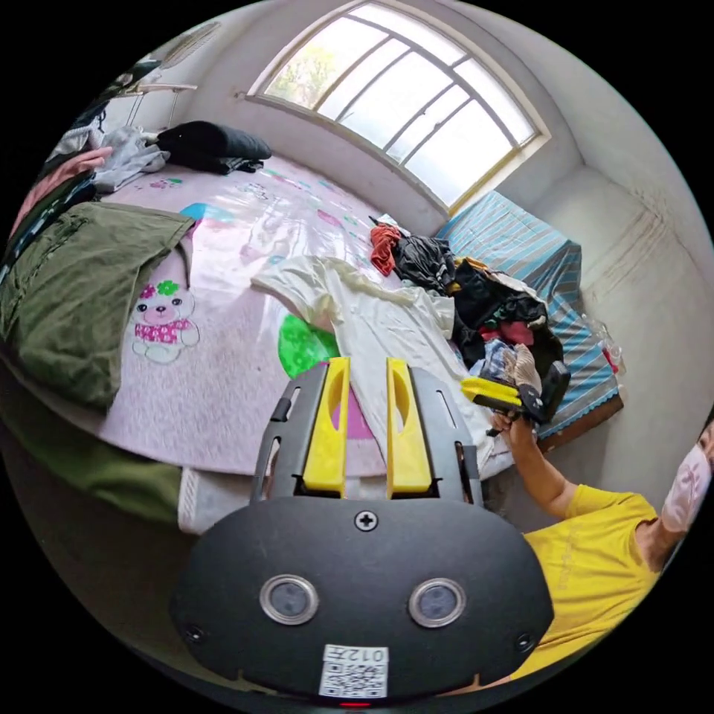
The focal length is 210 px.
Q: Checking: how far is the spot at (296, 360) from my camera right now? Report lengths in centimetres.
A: Estimated at 43.5 centimetres.
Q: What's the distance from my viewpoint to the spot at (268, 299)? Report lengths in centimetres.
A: The depth is 47.4 centimetres.
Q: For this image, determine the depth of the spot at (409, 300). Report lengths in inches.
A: 39.0 inches, roughly.
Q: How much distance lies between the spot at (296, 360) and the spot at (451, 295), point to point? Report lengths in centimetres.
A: approx 140.7 centimetres
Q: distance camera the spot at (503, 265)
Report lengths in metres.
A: Its depth is about 1.863 metres.
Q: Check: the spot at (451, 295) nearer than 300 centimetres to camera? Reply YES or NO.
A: YES
